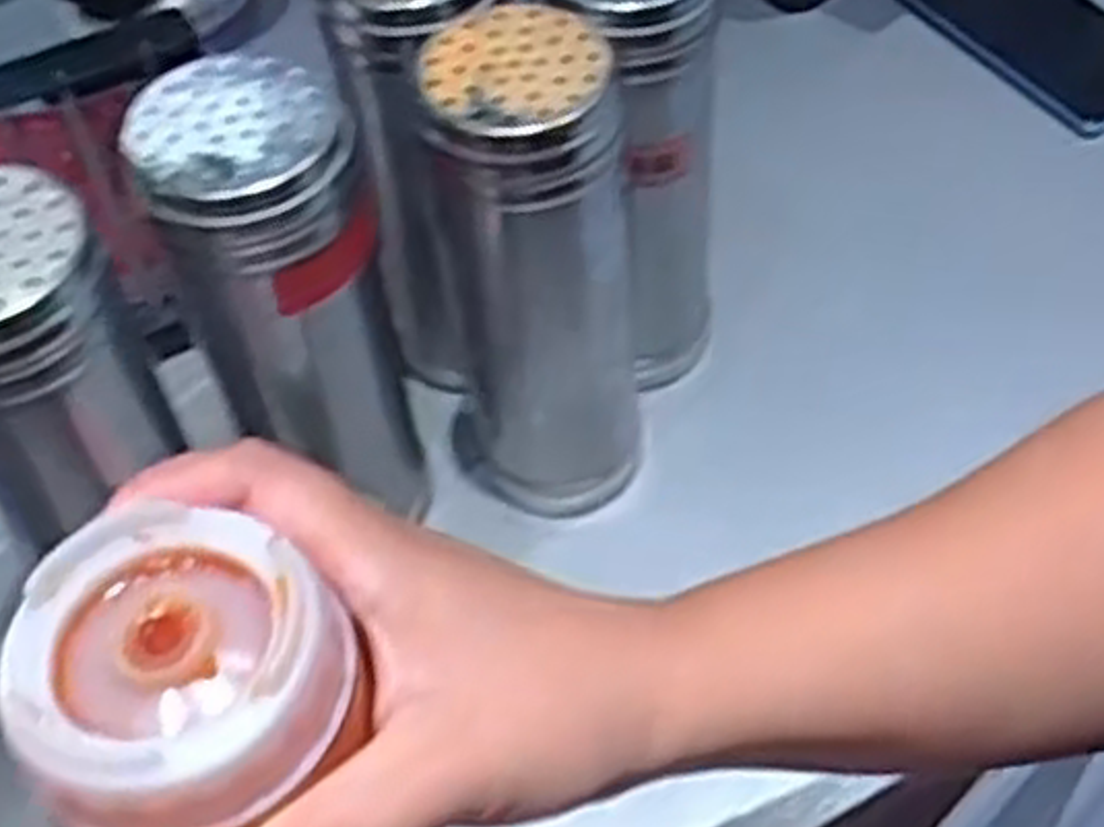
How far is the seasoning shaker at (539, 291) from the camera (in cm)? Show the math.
Edge pixels: (504, 0), (581, 514)
True size ~ 18.2 cm
Size in pixels = sqrt((581 - 504)**2 + (514 - 0)**2) = 520 px
Focal length ~ 1470 px
Depth = focal length * true size / size in pixels = 1470 * 18.2 / 520 = 51.5 cm
